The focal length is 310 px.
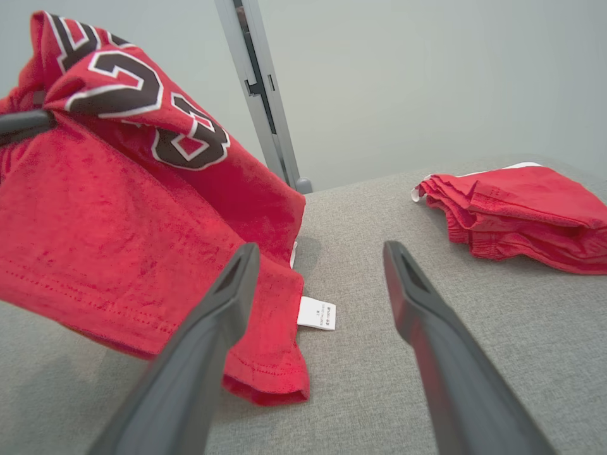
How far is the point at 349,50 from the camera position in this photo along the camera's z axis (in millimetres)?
681

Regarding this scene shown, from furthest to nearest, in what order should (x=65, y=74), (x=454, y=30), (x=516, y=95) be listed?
(x=516, y=95), (x=454, y=30), (x=65, y=74)

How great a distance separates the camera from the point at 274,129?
0.780m

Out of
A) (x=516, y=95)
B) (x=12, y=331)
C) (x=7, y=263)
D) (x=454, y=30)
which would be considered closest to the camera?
(x=7, y=263)

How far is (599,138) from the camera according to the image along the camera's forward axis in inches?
30.90

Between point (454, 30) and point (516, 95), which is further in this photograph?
point (516, 95)

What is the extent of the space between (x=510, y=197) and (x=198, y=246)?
23.7 cm

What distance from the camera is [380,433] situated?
0.188m

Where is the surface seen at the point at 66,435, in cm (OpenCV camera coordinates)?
(-17.7, 15.6, 22.7)

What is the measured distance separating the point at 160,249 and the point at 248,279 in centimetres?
11.2

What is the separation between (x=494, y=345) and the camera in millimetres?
214

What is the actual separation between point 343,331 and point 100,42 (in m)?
0.260

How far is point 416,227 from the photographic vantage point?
13.34 inches

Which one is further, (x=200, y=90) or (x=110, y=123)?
(x=200, y=90)

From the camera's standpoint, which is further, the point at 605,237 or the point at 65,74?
the point at 605,237

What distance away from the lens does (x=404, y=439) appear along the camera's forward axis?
0.183 m

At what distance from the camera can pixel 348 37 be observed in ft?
2.193

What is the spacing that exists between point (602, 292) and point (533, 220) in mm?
76

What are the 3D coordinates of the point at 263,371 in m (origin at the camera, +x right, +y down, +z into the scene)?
(-0.027, 0.098, 0.213)

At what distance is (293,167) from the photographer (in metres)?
0.827

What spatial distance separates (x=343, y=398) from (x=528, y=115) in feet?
2.837

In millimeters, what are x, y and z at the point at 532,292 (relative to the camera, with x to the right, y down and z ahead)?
(182, 52, 240)

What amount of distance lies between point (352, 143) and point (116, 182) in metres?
0.683
